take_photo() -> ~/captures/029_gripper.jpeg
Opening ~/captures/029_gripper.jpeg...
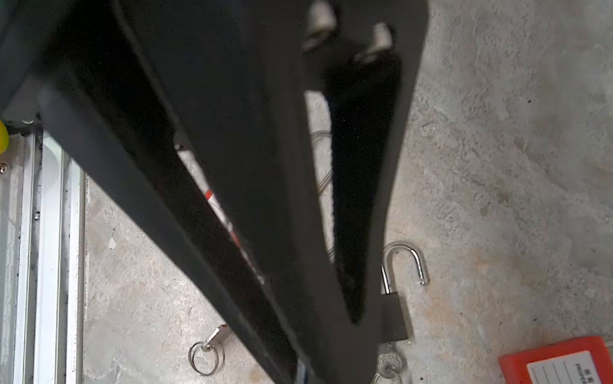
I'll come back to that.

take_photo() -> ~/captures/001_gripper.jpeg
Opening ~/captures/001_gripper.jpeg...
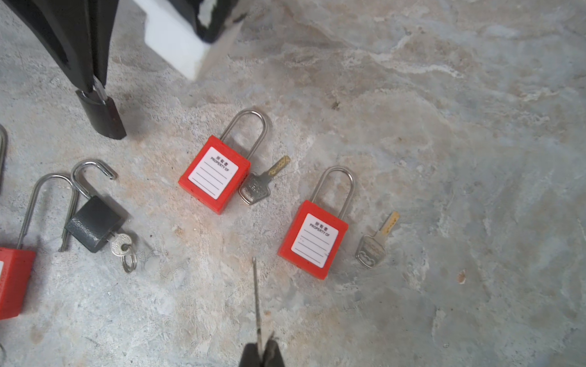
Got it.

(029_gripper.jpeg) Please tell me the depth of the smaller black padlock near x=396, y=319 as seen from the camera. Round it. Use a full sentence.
The smaller black padlock near x=396, y=319 sits 10 inches from the camera.
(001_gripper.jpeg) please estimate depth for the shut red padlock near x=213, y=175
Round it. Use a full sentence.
The camera sees the shut red padlock near x=213, y=175 at a depth of 8 inches.
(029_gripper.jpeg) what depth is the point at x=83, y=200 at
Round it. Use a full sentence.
From the lens, the point at x=83, y=200 is about 12 inches away.
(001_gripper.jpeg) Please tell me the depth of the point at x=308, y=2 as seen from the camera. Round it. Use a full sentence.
The point at x=308, y=2 lies at roughly 11 inches from the camera.
